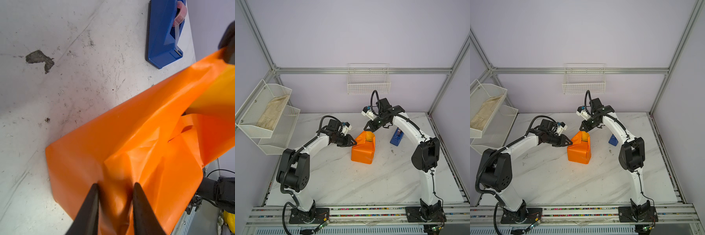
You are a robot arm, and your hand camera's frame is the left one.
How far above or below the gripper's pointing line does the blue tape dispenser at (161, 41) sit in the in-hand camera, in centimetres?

9.5 up

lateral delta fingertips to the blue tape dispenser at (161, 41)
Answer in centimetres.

10.4 right

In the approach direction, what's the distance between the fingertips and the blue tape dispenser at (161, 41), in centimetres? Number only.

27.0

